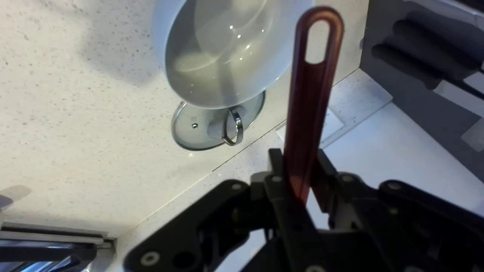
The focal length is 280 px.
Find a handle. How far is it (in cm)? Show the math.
Pixel: (312, 87)
Edge pixels: (289, 99), (327, 107)
Apparent span = √((327 − 289)² + (107 − 99)²) = 39 px
Real span ≈ 1.8 cm
Distance from the camera = focal length × real span ÷ apparent span = 280 × 1.8 ÷ 39 = 12.9 cm
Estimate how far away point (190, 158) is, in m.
0.53
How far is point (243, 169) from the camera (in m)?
0.61
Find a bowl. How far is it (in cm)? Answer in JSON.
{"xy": [227, 68], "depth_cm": 37.3}
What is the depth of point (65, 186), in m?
0.41
